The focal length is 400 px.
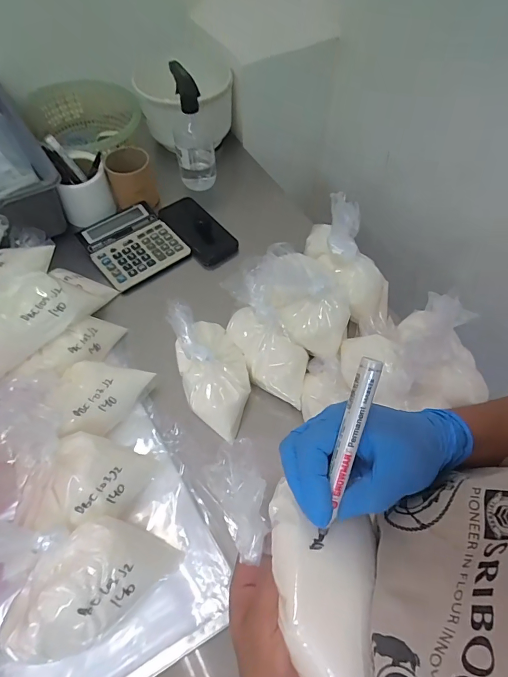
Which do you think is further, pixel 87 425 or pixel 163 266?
pixel 163 266

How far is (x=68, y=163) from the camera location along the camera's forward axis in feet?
2.566

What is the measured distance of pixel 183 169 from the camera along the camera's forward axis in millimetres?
825

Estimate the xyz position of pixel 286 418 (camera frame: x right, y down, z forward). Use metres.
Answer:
(0.050, 0.125, 0.607)

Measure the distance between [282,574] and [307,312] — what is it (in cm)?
37.2

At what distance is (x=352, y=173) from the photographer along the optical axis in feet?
3.393

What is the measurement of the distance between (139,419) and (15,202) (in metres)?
0.449

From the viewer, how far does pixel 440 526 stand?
26.1 cm

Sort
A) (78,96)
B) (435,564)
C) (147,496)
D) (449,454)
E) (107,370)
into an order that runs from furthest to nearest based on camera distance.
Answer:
1. (78,96)
2. (107,370)
3. (147,496)
4. (449,454)
5. (435,564)

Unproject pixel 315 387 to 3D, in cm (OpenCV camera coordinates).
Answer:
(8.5, 6.8, 54.2)

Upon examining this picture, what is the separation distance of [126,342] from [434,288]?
2.144 feet

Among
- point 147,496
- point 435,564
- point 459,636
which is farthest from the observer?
point 147,496

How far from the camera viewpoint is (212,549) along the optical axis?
1.519ft

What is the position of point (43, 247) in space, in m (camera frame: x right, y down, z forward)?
(-0.334, -0.143, 0.661)

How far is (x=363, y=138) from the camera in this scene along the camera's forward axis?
0.897 m

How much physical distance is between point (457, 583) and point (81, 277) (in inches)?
26.08

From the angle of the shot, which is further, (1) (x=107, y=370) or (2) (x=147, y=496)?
(1) (x=107, y=370)

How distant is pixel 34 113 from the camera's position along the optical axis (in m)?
0.958

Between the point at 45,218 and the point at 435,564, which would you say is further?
the point at 45,218

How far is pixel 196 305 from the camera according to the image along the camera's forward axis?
722 millimetres

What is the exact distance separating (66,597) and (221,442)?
0.241 m

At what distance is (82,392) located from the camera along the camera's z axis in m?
0.517

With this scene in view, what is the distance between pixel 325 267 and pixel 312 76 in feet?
1.438
